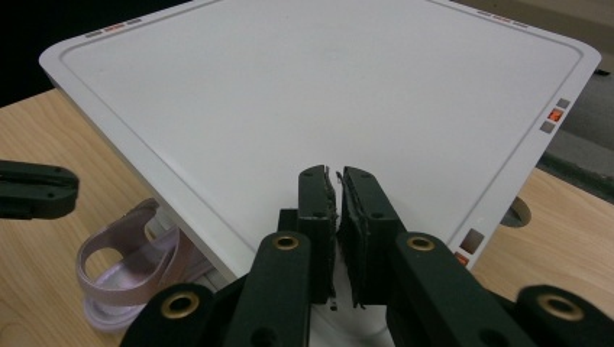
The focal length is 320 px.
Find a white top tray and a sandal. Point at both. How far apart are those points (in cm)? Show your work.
White top tray: at (238, 91), depth ≈ 16.1 cm
Sandal: at (145, 263), depth ≈ 23.9 cm
Offset in the image plane ≈ 14.2 cm
Depth offset = 23.9 - 16.1 = 7.8 cm
Straight-line distance = sqrt(offset in the image plane^2 + depth offset^2) = sqrt(14.2^2 + 7.8^2) = 16.2 cm
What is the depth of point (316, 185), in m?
0.088
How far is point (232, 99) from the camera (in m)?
0.156
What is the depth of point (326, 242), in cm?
7.4
